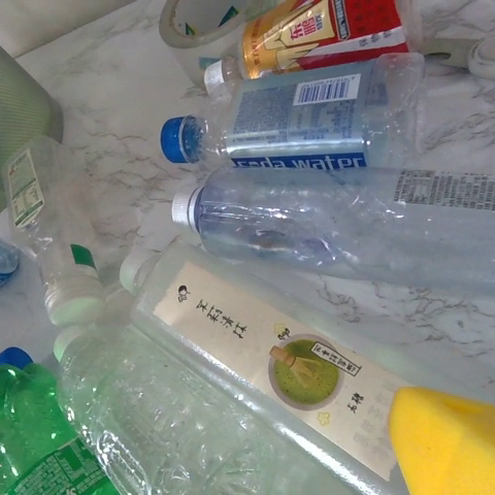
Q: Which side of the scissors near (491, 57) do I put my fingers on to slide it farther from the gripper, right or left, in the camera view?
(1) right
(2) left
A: 2
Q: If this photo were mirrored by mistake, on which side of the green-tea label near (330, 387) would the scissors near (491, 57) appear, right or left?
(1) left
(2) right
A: 1
